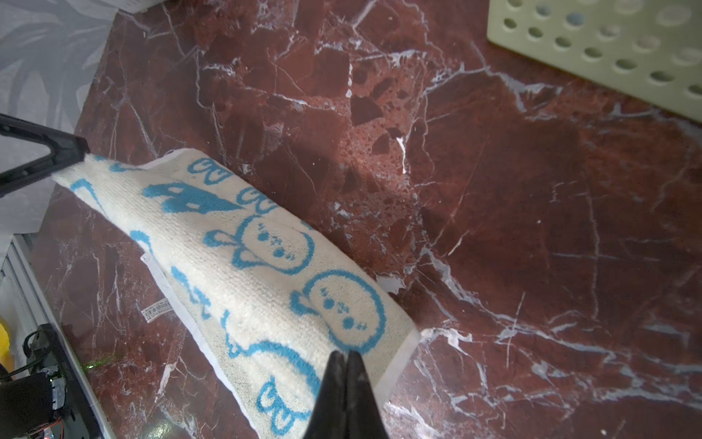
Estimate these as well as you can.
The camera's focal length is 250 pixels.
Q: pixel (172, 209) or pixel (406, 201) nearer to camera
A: pixel (172, 209)
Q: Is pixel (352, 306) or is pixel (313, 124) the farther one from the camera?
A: pixel (313, 124)
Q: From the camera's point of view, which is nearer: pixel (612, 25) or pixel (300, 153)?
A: pixel (612, 25)
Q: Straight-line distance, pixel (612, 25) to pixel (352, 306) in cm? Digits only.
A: 16.6
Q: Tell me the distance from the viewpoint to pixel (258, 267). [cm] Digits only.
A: 12.9
